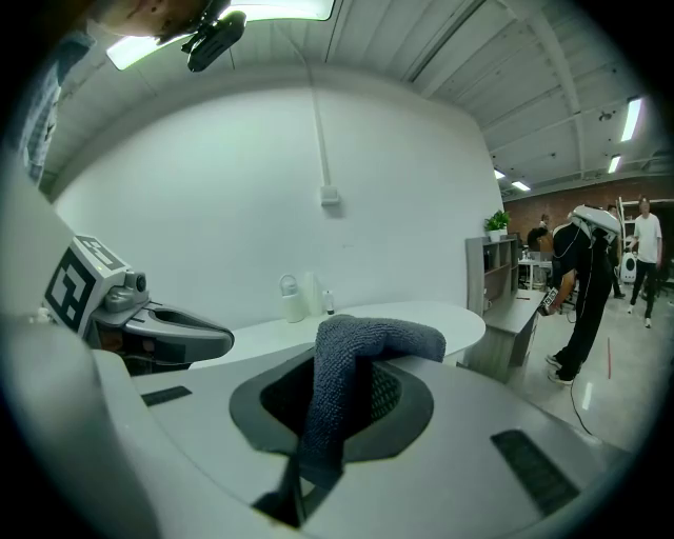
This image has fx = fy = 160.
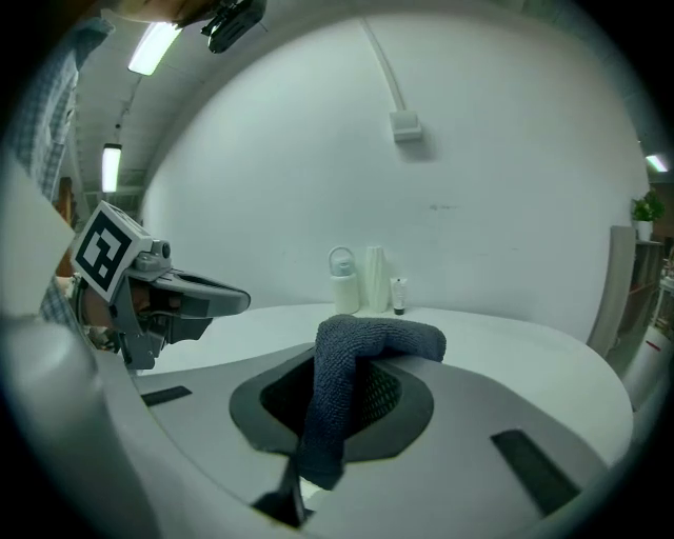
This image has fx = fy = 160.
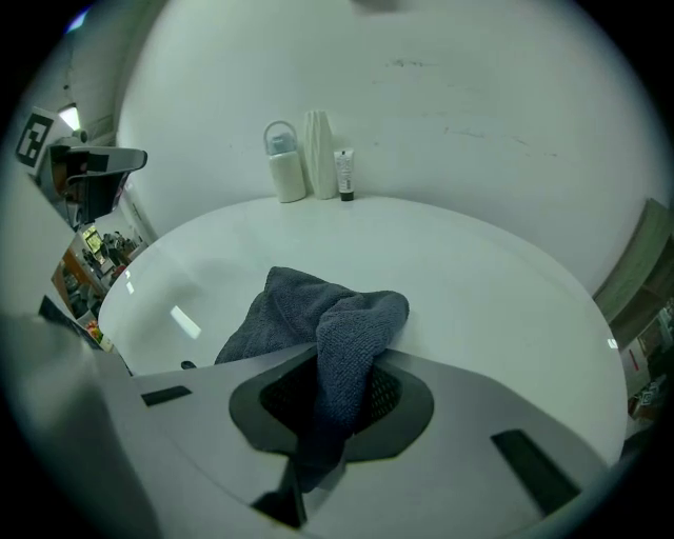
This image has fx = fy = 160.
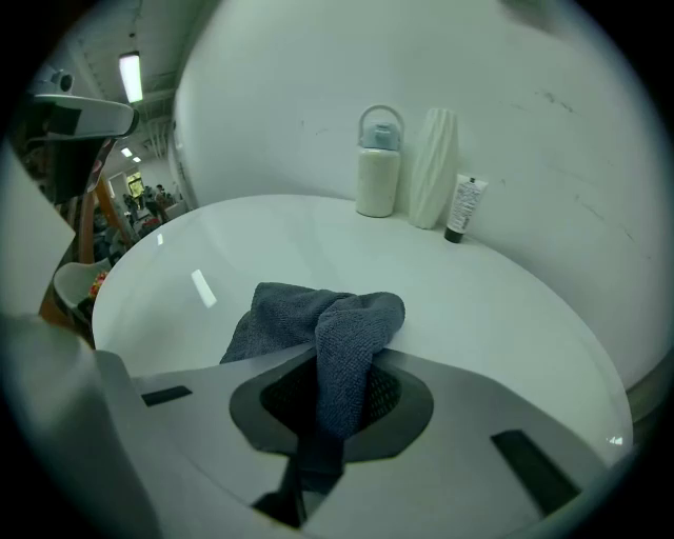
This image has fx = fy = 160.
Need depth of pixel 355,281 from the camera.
18.3cm
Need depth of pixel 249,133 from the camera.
50.9cm
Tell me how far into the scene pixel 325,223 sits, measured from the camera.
29.8cm
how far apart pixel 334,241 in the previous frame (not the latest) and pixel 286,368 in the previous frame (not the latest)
19.6cm
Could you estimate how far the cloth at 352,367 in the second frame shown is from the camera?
6.9cm
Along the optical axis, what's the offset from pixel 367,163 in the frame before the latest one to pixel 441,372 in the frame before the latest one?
-29.2cm
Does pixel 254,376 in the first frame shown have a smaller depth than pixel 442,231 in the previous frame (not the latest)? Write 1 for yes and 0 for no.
1
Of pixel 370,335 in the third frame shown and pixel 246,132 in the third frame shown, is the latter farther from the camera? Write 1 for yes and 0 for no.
1
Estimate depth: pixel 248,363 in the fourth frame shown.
6.5cm
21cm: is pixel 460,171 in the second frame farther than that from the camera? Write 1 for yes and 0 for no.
1
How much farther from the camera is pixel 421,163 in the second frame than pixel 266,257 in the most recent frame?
18.6cm
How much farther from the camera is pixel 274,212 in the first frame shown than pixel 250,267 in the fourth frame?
52.5cm
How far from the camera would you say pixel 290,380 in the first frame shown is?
6.2cm
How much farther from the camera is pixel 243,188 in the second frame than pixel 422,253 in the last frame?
42.6cm
